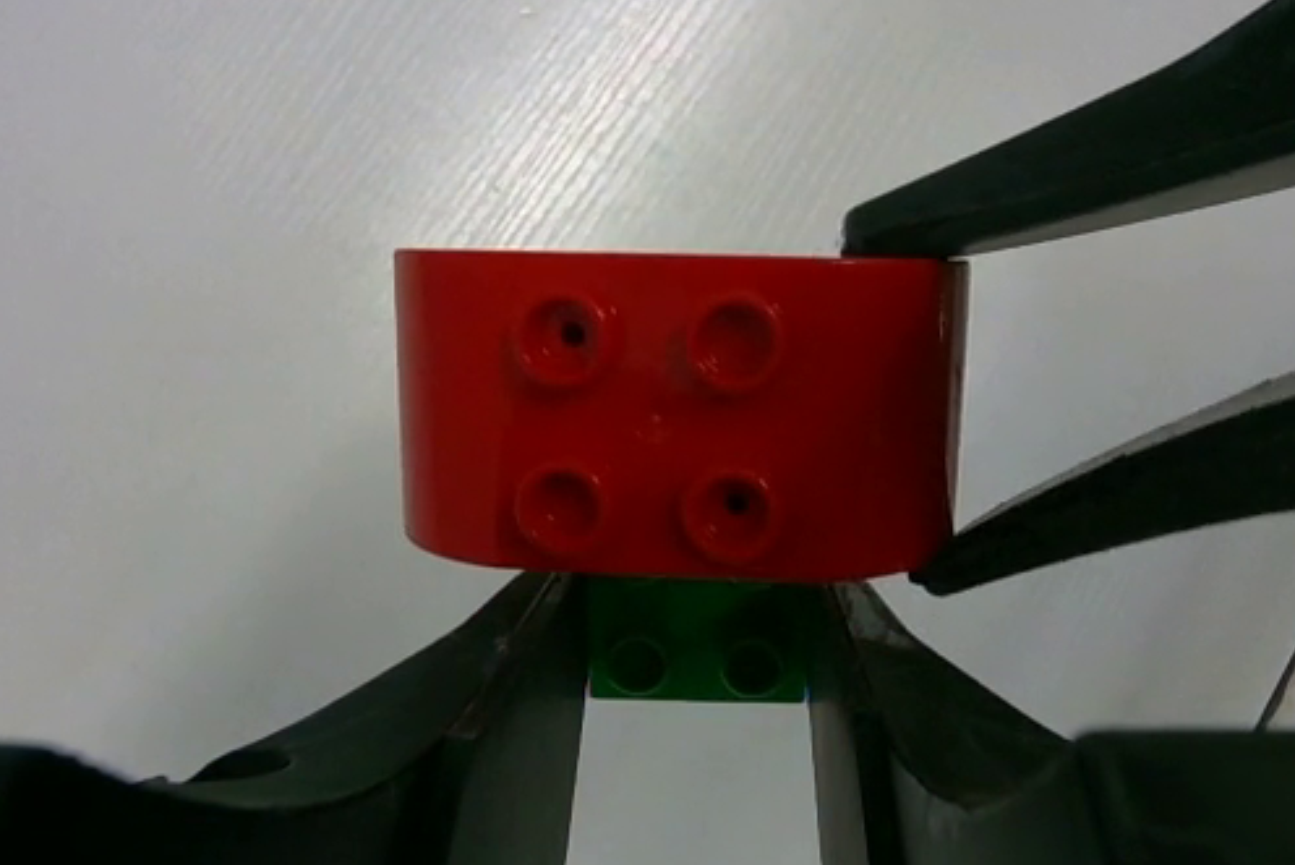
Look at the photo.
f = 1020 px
To grasp the red rounded lego, what opening width is needed? Measure in centimetres. Return JSON.
=> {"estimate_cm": 3.0}
The red rounded lego — real length? Measure in centimetres. Return JSON.
=> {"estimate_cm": 5.7}
Estimate the true distance between the red rounded lego at <620, 414> and the smaller green brick at <667, 641>. Measure in centimetres. Return JSON.
=> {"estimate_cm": 4.9}
Work out how far the smaller green brick is from the camera's viewpoint. Measure in centimetres. Return JSON.
=> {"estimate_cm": 13.5}
